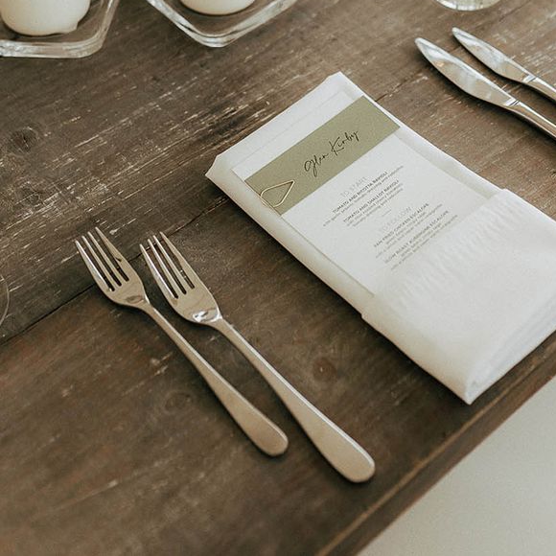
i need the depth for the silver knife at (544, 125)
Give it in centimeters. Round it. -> 95 cm.
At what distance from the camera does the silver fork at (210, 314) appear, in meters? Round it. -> 0.85 m.
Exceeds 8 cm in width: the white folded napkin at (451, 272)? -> Yes.
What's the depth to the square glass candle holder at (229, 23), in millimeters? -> 1027 mm.
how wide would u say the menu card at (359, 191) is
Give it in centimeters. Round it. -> 10 cm.
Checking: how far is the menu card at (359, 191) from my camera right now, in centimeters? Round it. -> 90 cm.
